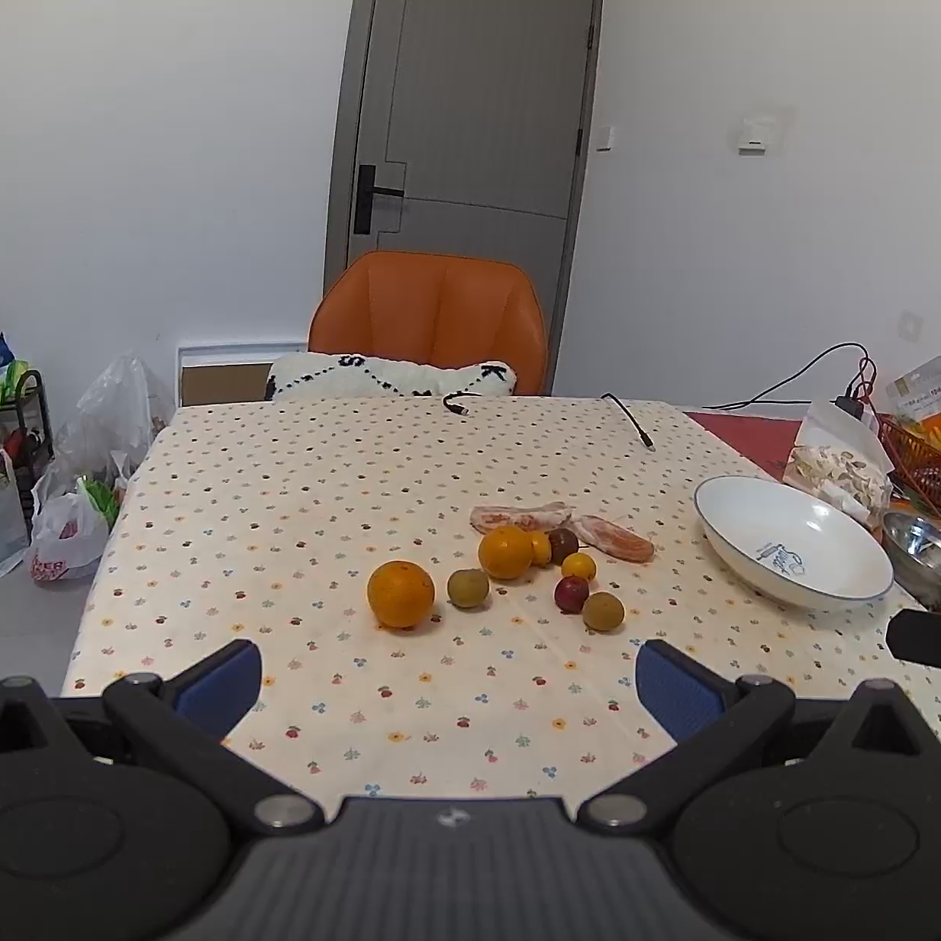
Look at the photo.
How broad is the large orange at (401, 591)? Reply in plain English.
The large orange at (401, 591): about 40mm.

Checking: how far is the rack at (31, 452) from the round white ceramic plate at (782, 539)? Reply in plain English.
My estimate is 2026mm.

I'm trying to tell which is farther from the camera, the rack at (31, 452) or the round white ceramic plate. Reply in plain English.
The rack is the more distant one.

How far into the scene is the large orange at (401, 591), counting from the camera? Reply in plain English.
Roughly 334mm.

